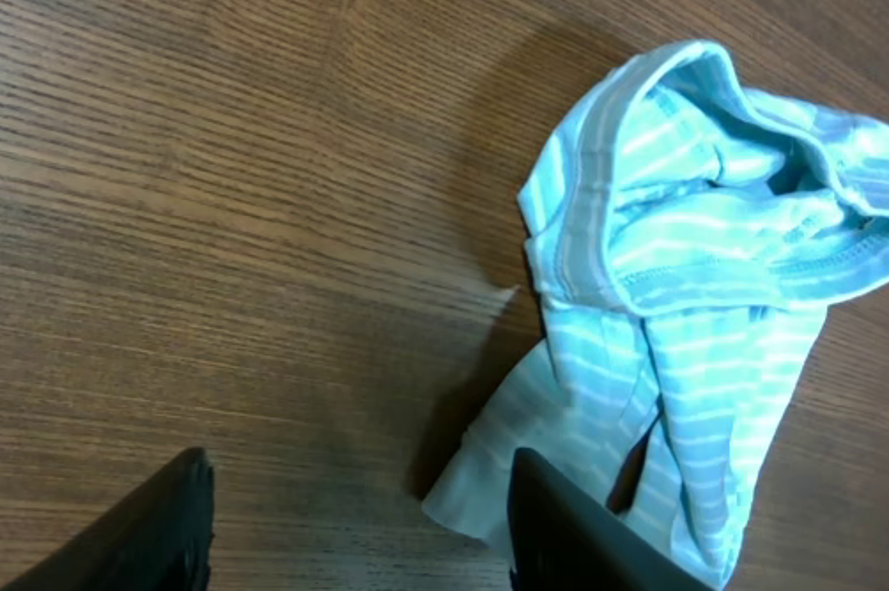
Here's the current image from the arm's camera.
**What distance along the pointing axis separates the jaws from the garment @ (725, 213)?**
0.130 meters

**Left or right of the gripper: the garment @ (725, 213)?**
right

